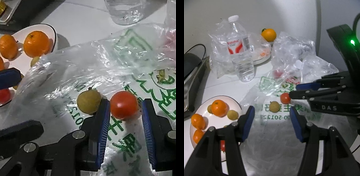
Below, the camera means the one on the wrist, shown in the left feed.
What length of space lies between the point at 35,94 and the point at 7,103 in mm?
45

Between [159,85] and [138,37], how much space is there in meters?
0.063

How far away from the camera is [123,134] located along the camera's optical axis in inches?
6.07

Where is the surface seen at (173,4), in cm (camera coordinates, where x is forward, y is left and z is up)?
(14.1, -9.0, 8.9)

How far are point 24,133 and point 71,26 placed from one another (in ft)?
0.797

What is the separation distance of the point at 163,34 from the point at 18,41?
0.272 metres

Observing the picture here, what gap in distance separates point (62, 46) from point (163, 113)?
19.2 cm

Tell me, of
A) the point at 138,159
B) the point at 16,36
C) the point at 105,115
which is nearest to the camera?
the point at 105,115

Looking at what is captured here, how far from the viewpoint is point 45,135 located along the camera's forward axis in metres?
0.184

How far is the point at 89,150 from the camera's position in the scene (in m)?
0.079

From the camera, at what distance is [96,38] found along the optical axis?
0.250m

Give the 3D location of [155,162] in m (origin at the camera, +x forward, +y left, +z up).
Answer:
(0.068, -0.030, -0.037)

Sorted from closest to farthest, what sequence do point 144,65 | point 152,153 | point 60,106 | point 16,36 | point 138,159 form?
point 152,153 → point 138,159 → point 144,65 → point 60,106 → point 16,36

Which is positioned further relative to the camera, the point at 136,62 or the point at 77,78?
the point at 77,78

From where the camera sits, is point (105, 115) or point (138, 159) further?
point (138, 159)

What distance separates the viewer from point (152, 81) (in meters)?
0.172

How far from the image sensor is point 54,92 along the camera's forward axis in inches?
8.06

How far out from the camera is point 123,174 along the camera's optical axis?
5.23 inches

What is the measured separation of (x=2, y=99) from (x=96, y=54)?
0.502ft

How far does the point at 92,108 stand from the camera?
0.167m

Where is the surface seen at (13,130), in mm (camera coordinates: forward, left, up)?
(100, 51, -29)

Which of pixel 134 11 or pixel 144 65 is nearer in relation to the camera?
pixel 144 65

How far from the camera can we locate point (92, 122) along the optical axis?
98mm
